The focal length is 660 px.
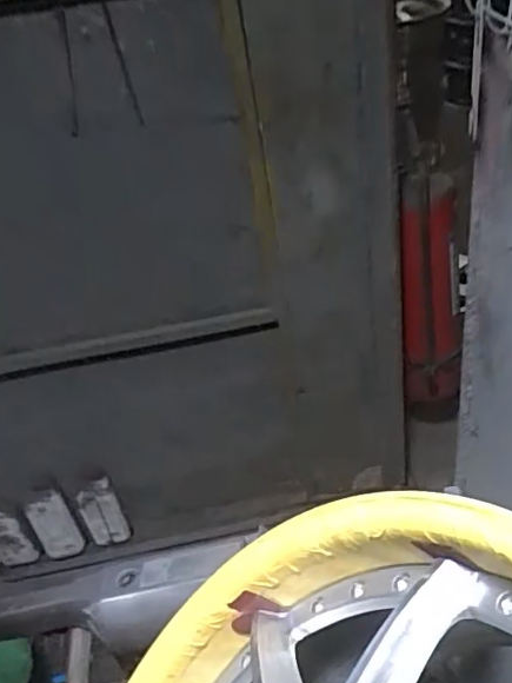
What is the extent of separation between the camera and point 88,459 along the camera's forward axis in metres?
1.52

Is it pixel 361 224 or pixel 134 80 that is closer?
pixel 134 80

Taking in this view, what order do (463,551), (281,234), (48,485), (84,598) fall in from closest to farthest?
(463,551) < (84,598) < (281,234) < (48,485)

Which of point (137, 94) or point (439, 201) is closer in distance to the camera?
point (137, 94)

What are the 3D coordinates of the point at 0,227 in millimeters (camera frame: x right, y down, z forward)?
(-446, -180, 1341)

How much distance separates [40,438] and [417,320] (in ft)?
2.89

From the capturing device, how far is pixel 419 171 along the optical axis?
144.7 centimetres

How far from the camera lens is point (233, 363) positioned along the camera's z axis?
1.47 metres

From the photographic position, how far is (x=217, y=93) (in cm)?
123.0

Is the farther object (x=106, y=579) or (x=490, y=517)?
(x=106, y=579)

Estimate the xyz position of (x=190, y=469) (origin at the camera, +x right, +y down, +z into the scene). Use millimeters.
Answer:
(-151, 310, 1568)

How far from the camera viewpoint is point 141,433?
152.5 centimetres

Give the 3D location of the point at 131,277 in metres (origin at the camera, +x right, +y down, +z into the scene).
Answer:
(-0.236, -0.107, 1.421)

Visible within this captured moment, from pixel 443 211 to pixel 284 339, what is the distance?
0.43 meters

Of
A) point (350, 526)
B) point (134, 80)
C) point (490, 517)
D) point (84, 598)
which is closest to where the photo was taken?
point (490, 517)

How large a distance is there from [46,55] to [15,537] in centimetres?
96.8

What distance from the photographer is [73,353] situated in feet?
4.63

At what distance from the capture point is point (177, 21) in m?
1.18

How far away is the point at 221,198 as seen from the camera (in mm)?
1331

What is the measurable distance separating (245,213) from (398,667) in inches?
43.03

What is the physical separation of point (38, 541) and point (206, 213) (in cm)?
84.0

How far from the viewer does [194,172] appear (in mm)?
1311

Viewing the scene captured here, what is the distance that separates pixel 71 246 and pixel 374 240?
598 millimetres
